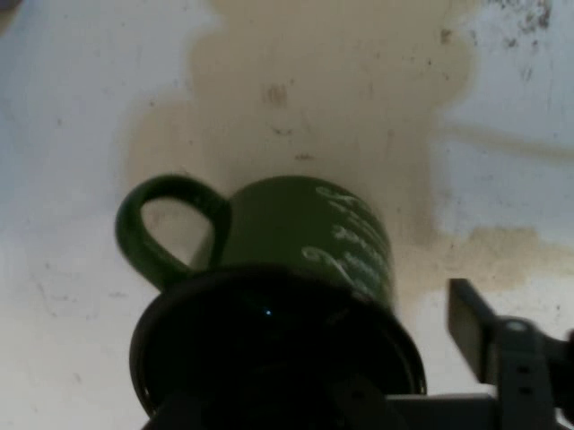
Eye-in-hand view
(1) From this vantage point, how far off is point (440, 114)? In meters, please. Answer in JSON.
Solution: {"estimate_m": 0.199}
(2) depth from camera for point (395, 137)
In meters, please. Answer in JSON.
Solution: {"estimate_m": 0.205}
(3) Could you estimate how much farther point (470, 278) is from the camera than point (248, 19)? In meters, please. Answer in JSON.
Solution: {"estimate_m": 0.040}
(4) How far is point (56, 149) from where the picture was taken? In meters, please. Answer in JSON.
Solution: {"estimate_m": 0.225}
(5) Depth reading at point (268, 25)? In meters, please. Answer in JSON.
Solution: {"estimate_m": 0.191}
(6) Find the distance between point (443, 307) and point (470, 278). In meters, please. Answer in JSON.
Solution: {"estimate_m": 0.019}
